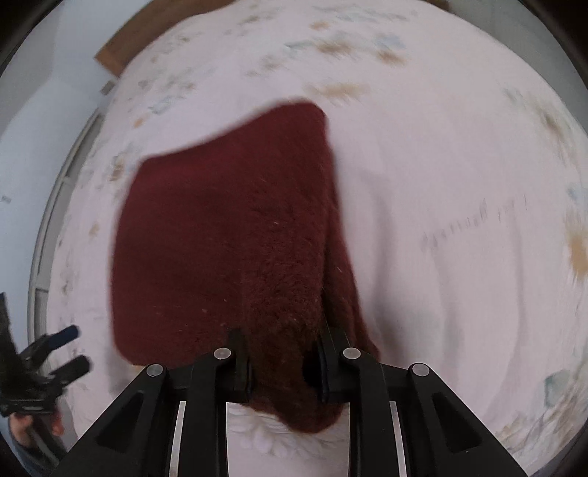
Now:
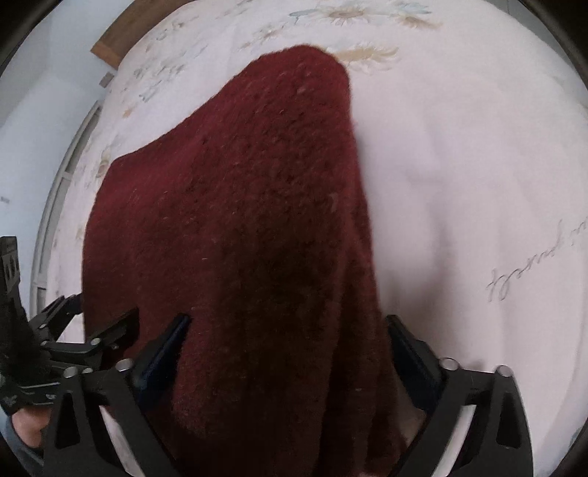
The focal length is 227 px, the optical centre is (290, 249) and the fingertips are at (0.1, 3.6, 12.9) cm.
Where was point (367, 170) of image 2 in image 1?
[339, 177]
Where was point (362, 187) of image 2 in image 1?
[335, 189]
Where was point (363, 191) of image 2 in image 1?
[336, 191]
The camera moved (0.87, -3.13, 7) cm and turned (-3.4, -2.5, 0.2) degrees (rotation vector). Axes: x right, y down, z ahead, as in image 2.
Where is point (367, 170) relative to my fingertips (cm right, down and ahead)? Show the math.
Match in image 1: (339, 177)
Lens distortion: too large to triangulate
Depth ≈ 12.0 cm
Right of the camera ≈ 4.5 cm
Down from the camera ≈ -4.6 cm
From the fingertips = (right, down, depth) − fingertips = (4.5, -4.6, 12.0) − (0.1, 3.6, 12.9) = (4.4, -8.2, -0.9) cm
If I closed now, would that point be between the fingertips? no
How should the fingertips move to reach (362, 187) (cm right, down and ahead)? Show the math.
Match in image 1: (335, 189)
Lens distortion: too large to triangulate
Depth ≈ 11.2 cm
Right of the camera ≈ 3.8 cm
Down from the camera ≈ -3.3 cm
From the fingertips = (right, down, depth) − fingertips = (3.8, -3.3, 11.2) − (0.1, 3.6, 12.9) = (3.7, -6.9, -1.7) cm
If I closed now, would that point be between the fingertips? no
